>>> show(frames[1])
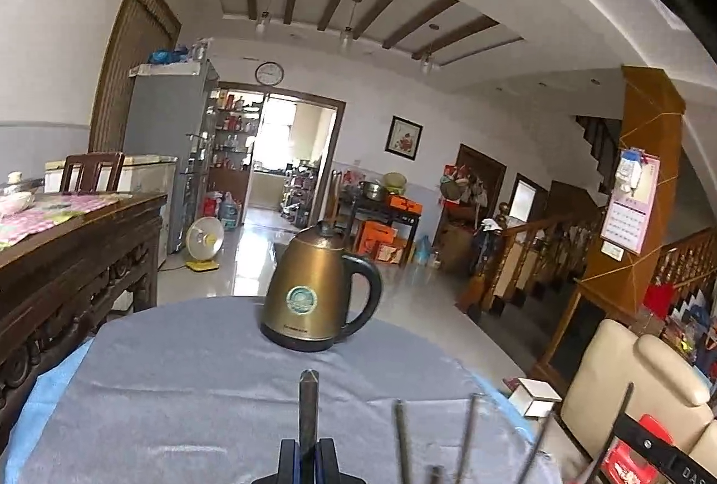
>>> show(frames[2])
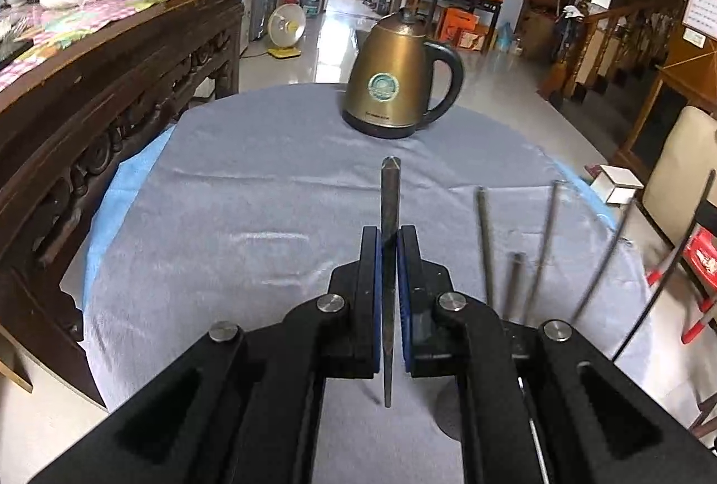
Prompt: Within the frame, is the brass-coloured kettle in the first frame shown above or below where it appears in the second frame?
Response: Below

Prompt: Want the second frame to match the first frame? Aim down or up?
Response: Up

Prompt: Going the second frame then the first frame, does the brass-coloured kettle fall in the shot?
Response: Yes

